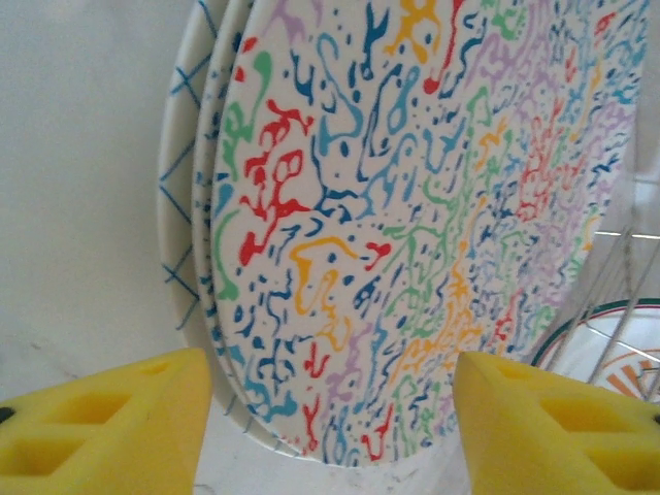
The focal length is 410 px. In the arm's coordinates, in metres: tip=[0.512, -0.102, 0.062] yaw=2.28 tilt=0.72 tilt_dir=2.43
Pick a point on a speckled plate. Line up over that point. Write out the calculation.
Speckled plate: pixel (418, 164)
Spot straight below the gripper: (271, 322)
Error right in the picture ≈ 0.061 m
Error up in the picture ≈ 0.036 m
Picture right, in the arm's axes = (cos(yaw), sin(yaw)) = (cos(2.28), sin(2.28)) = (-0.651, 0.759)
Picture up, in the arm's axes = (-sin(yaw), cos(yaw)) = (-0.759, -0.651)
Move = error right × picture right + error up × picture up = 0.061 × (-0.651, 0.759) + 0.036 × (-0.759, -0.651) = (-0.067, 0.023) m
Target = tip + move = (0.512, -0.102) + (-0.067, 0.023) = (0.445, -0.079) m
Length of the move = √((-0.067)² + 0.023²) = 0.071 m
Lined up to begin with (within 0.02 m)? 0.071 ≥ 0.02, so no
